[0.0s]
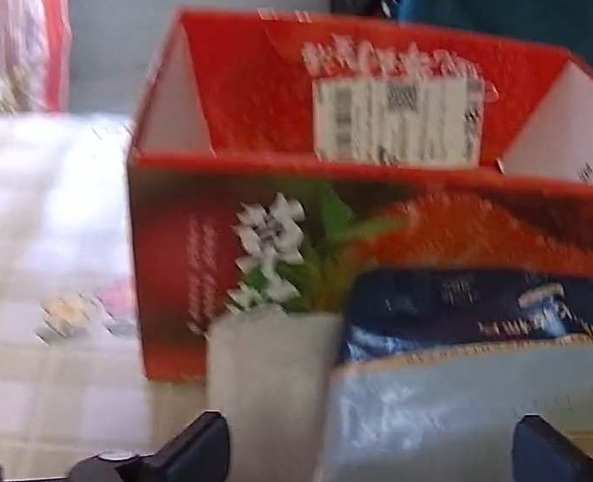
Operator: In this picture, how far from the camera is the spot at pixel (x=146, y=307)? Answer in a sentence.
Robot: In this image, the depth of the spot at pixel (x=146, y=307) is roughly 28.6 centimetres.
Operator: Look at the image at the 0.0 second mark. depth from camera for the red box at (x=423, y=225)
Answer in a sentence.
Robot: Looking through the camera, the red box at (x=423, y=225) is about 26.9 centimetres away.
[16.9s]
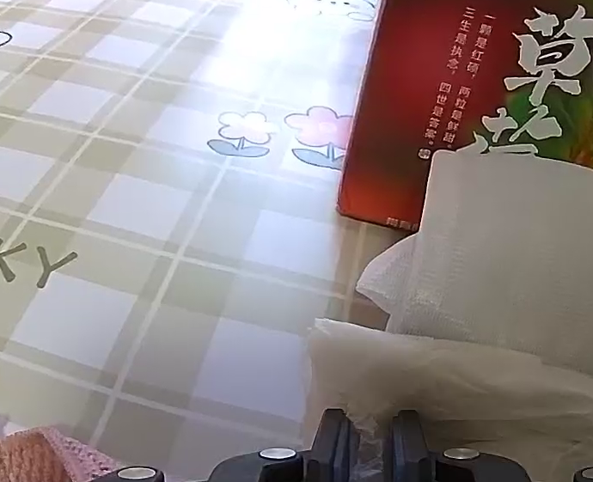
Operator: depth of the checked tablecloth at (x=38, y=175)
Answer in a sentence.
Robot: From the lens, the checked tablecloth at (x=38, y=175) is about 25.9 centimetres away.
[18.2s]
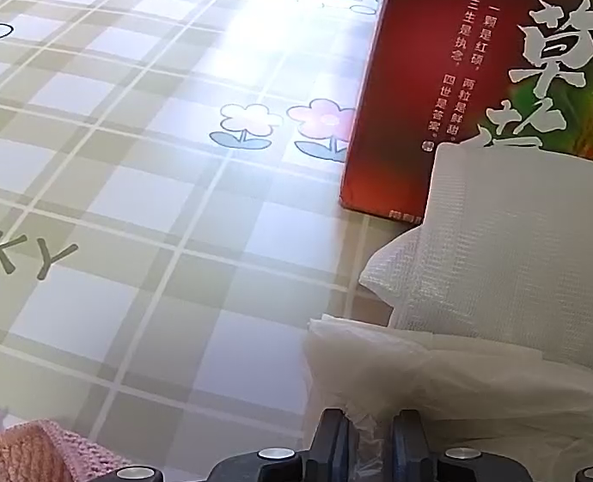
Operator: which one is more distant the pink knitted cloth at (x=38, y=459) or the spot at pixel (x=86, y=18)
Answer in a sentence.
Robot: As for the pink knitted cloth at (x=38, y=459) and the spot at pixel (x=86, y=18), the farther away is the spot at pixel (x=86, y=18).
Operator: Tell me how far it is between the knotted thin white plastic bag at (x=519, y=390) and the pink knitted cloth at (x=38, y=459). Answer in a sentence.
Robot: The vector from the knotted thin white plastic bag at (x=519, y=390) to the pink knitted cloth at (x=38, y=459) has a length of 11.9 centimetres.
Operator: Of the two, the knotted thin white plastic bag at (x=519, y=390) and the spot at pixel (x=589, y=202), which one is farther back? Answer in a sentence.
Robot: Ranking the knotted thin white plastic bag at (x=519, y=390) and the spot at pixel (x=589, y=202) by depth, the farther comes out as the spot at pixel (x=589, y=202).
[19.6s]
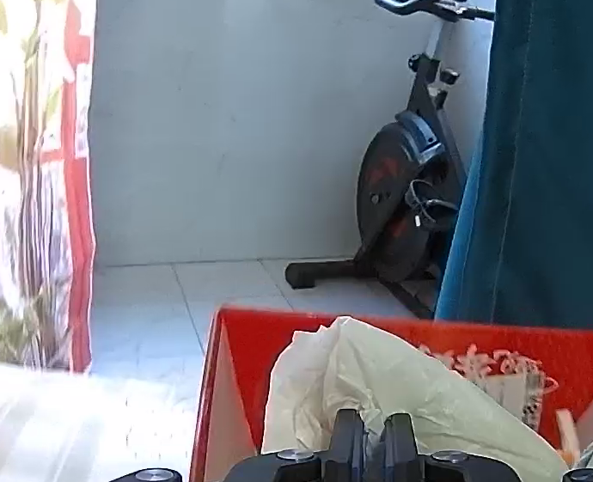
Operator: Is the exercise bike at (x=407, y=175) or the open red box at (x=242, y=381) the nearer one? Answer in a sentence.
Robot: Out of the exercise bike at (x=407, y=175) and the open red box at (x=242, y=381), closest to the camera is the open red box.
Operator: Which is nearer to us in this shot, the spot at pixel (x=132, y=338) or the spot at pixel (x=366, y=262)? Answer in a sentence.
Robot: The spot at pixel (x=132, y=338) and the spot at pixel (x=366, y=262) differ in depth, and the closer of them is the spot at pixel (x=132, y=338).
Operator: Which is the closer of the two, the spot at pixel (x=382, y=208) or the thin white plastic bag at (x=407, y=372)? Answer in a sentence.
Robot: For the spot at pixel (x=382, y=208) versus the thin white plastic bag at (x=407, y=372), closer to the camera is the thin white plastic bag at (x=407, y=372).
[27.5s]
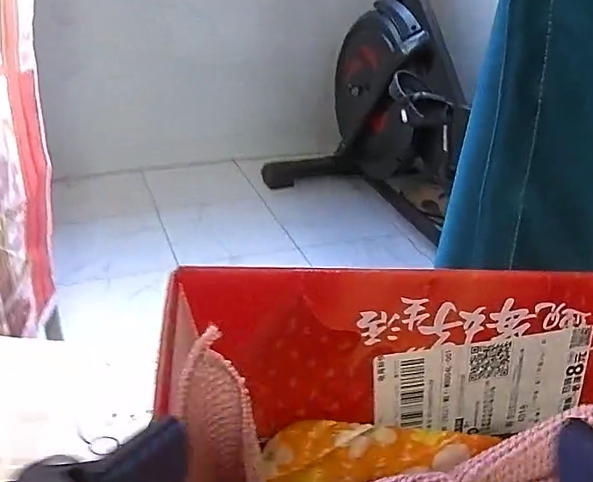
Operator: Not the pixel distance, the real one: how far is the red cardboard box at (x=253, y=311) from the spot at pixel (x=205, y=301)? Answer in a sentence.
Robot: distance from the red cardboard box at (x=253, y=311) to the spot at pixel (x=205, y=301) is roughly 2.4 centimetres
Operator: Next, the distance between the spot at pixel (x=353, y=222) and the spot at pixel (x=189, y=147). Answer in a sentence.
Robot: A string stretched from the spot at pixel (x=353, y=222) to the spot at pixel (x=189, y=147) would measure 59.0 centimetres.
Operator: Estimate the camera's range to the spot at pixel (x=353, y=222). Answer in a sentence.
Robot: The depth of the spot at pixel (x=353, y=222) is 171.4 centimetres.
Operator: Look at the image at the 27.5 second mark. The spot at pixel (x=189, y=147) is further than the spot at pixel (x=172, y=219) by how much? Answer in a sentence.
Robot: Relative to the camera, the spot at pixel (x=189, y=147) is deeper than the spot at pixel (x=172, y=219) by 28.2 centimetres.
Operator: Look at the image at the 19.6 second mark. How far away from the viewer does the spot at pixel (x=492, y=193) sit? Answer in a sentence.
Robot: Relative to the camera, the spot at pixel (x=492, y=193) sits at a depth of 51.1 centimetres.
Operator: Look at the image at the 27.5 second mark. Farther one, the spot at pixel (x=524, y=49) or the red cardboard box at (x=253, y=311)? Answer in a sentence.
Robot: As for the spot at pixel (x=524, y=49) and the red cardboard box at (x=253, y=311), the farther away is the spot at pixel (x=524, y=49).
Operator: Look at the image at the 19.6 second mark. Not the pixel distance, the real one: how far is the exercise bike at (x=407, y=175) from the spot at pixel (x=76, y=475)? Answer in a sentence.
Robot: Going straight from the exercise bike at (x=407, y=175) to the spot at pixel (x=76, y=475) covers 140.7 centimetres.
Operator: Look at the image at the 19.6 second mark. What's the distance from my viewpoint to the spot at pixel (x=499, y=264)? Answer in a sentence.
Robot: The z-distance from the camera to the spot at pixel (x=499, y=264) is 53.0 centimetres.
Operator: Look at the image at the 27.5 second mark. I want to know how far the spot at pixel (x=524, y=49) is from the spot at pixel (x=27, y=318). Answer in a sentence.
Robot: Taking depth into account, the spot at pixel (x=524, y=49) and the spot at pixel (x=27, y=318) are 75.1 centimetres apart.
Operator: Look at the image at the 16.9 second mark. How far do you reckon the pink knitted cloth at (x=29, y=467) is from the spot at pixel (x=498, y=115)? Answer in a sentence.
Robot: The distance of the pink knitted cloth at (x=29, y=467) from the spot at pixel (x=498, y=115) is about 18.8 centimetres.
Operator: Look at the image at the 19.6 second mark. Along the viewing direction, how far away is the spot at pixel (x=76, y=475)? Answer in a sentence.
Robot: In camera coordinates, the spot at pixel (x=76, y=475) has a depth of 41.7 centimetres.
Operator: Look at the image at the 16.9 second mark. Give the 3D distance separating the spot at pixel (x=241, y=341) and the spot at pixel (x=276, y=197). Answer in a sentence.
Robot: The straight-line distance between the spot at pixel (x=241, y=341) and the spot at pixel (x=276, y=197) is 7.9 centimetres.
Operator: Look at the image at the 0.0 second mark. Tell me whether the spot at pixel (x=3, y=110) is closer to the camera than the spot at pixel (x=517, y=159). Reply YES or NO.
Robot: NO.
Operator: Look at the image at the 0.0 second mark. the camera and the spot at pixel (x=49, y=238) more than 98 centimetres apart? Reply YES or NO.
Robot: NO.
